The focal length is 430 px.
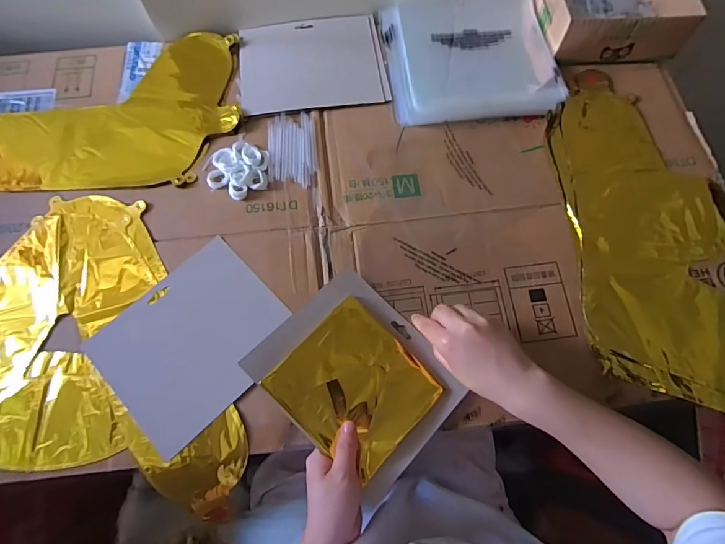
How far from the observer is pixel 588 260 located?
522 mm

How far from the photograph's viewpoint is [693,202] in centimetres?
54.8

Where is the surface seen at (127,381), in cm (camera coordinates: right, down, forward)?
(-25.5, 11.9, 46.6)

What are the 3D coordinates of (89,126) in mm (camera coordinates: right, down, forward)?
(-370, -197, 582)

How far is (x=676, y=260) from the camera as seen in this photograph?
0.526 meters

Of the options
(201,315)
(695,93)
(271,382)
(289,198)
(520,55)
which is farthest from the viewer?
(695,93)

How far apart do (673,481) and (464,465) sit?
24.6 cm

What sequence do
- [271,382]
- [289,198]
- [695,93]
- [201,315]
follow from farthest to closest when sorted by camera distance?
[695,93] → [289,198] → [201,315] → [271,382]

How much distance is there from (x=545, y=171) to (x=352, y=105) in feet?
0.893

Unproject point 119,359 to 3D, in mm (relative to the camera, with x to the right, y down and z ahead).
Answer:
(-267, 96, 473)

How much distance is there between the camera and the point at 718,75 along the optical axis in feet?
3.472

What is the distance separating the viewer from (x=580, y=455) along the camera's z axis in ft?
1.320

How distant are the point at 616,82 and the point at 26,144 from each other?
81.6cm

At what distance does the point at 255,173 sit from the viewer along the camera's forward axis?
0.545 metres

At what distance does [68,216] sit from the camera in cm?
53.0

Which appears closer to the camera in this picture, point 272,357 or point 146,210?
point 272,357

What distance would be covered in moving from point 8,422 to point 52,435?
0.049 metres

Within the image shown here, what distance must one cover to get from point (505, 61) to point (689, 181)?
11.41 inches

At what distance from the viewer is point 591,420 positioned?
39.9 cm

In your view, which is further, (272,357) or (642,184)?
(642,184)

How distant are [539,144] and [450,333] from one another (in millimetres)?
318

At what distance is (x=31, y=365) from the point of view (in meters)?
0.473

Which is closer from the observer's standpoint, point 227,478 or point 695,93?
point 227,478
